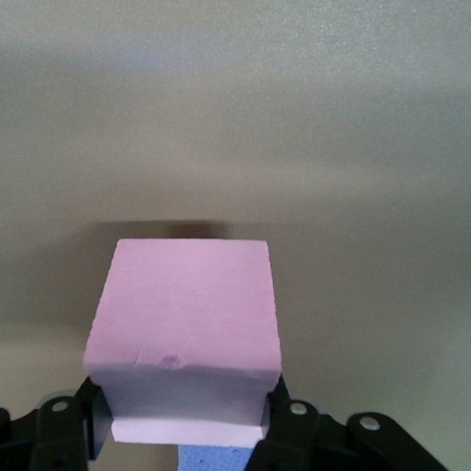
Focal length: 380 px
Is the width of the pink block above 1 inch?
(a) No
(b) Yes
(b)
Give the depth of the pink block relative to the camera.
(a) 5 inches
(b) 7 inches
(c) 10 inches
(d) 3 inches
(a)
